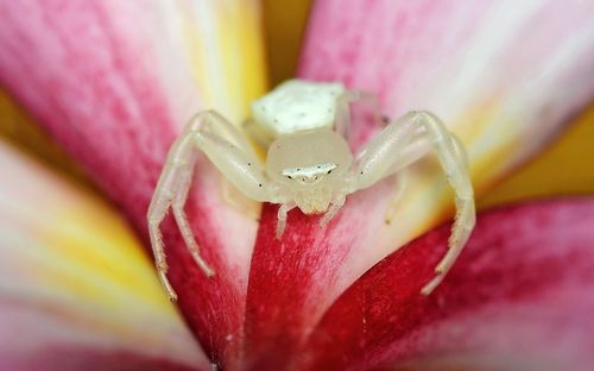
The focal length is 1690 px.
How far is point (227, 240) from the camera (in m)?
0.065
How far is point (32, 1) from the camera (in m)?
0.070
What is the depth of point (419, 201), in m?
0.067
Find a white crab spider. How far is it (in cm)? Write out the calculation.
Position in the image: (307, 163)
Endpoints: (162, 173), (463, 153)
Size in pixels = √((463 − 162)² + (173 − 153)²) = 302 px
Actual size ≈ 1.2 cm
Depth = focal length × actual size / size in pixels = 1690 × 1.2 / 302 = 6.7 cm
